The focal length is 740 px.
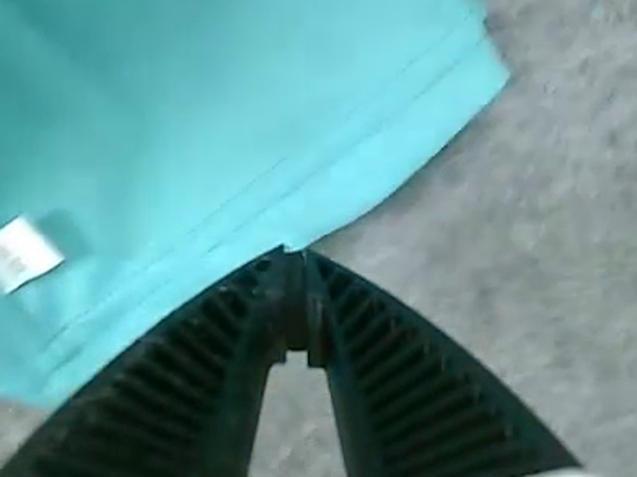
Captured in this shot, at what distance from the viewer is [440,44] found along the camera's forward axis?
0.602ft

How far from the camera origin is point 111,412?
9.6 cm

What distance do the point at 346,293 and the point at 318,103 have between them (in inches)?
3.02

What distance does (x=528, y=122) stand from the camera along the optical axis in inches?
7.67

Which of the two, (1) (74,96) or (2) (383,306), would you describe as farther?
(1) (74,96)

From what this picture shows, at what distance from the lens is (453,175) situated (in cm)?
19.8

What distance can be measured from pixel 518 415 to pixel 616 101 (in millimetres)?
130

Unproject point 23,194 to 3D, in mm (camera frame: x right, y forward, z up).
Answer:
(-72, 185, 11)

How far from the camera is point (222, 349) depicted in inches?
4.31

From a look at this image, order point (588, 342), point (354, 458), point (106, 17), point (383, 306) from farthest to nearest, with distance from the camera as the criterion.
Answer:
point (588, 342)
point (106, 17)
point (383, 306)
point (354, 458)

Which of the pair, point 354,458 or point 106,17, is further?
point 106,17

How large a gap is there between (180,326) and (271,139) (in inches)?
3.32

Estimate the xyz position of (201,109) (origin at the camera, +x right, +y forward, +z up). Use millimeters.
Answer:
(-29, 183, 32)

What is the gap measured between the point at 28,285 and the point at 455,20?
12.8 centimetres

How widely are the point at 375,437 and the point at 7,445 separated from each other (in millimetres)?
153

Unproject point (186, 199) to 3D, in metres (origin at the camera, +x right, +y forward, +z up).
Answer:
(-0.034, 0.191, 0.010)

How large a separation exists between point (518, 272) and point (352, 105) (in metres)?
0.07

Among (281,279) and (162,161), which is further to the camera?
(162,161)

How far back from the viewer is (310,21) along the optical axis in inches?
7.01

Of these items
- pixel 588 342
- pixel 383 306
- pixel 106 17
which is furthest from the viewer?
pixel 588 342

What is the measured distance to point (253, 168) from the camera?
190 millimetres

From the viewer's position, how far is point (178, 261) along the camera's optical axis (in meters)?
0.20

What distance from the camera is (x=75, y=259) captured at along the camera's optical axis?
19.3 cm
